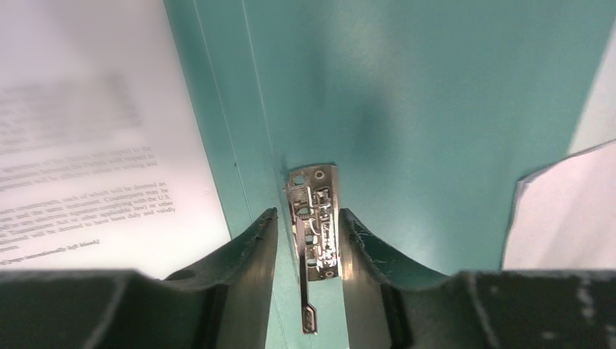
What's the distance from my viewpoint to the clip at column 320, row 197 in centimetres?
The depth is 19.6 cm.
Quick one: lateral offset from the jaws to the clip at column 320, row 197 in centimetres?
Just about 0.8 cm to the right.
